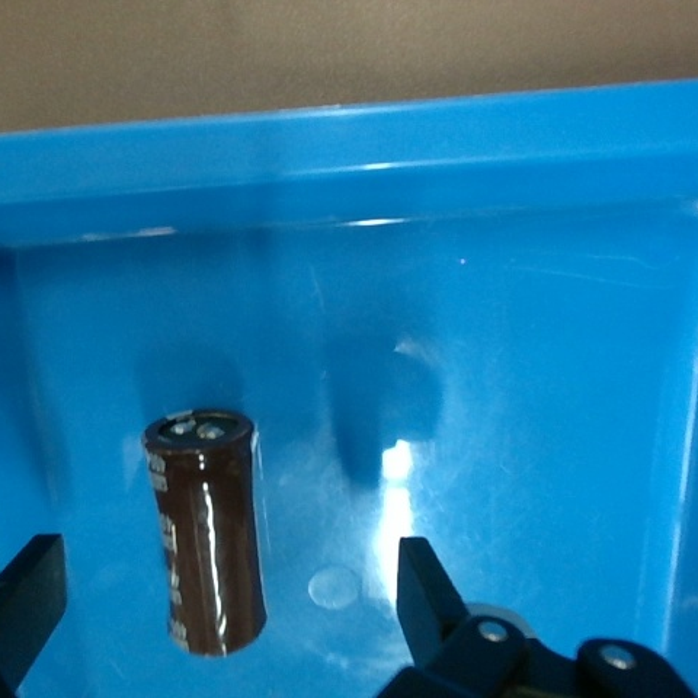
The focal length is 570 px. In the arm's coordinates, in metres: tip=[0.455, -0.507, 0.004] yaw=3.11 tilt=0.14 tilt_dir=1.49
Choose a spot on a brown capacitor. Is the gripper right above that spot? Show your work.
Brown capacitor: pixel (207, 531)
Where the gripper would land: (231, 568)
Offset right in the picture ≈ -0.005 m
Offset up in the picture ≈ 0.023 m
Picture right, in the arm's axes = (cos(yaw), sin(yaw)) = (cos(3.11), sin(3.11)) = (-1.000, 0.032)
Picture up, in the arm's axes = (-sin(yaw), cos(yaw)) = (-0.032, -1.000)
Move = offset right × picture right + offset up × picture up = -0.005 × (-1.000, 0.032) + 0.023 × (-0.032, -1.000) = (0.004, -0.023) m
Goal = tip + move = (0.455, -0.507) + (0.004, -0.023) = (0.459, -0.530) m
Distance to move = √(0.004² + (-0.023)²) = 0.023 m
Lined up (within 0.02 m)? 0.023 ≥ 0.02, so no
